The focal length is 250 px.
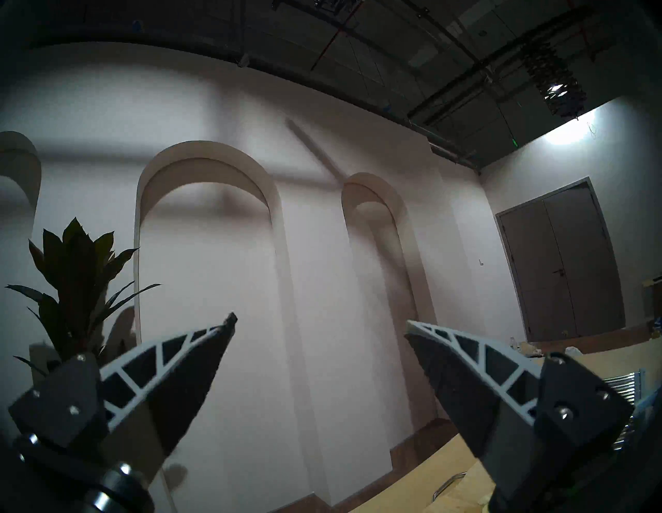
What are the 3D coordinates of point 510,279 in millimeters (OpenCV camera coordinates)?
(3038, 404, 3773)

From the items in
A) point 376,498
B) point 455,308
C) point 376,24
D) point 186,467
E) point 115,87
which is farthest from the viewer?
point 376,24

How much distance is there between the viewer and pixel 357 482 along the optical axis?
4.269ft

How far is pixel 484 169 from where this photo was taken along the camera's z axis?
421.7cm

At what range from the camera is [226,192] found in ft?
5.276

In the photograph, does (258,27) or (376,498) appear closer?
(376,498)

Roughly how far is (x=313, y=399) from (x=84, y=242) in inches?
50.15

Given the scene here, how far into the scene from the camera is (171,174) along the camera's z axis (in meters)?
1.443

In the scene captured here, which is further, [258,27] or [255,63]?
[258,27]

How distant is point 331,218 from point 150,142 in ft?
3.898

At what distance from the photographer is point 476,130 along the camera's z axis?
4682mm

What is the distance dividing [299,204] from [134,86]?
1.261m

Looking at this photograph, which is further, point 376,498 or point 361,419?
point 361,419

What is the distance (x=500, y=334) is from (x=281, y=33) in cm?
505.5

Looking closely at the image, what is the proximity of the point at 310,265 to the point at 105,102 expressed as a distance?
5.050ft

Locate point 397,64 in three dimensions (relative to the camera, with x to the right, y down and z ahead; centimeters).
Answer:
(122.1, -315.8, 378.3)

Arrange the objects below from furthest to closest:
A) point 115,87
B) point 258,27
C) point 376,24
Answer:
point 376,24, point 258,27, point 115,87

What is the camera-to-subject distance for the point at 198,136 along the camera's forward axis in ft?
4.612

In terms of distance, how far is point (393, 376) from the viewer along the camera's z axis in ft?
6.320

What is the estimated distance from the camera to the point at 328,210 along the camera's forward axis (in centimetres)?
179.2

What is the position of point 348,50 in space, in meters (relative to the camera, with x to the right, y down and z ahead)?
(0.381, -3.119, 3.479)

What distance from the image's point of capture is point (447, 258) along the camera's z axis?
2.469 m

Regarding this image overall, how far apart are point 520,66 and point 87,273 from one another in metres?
5.887
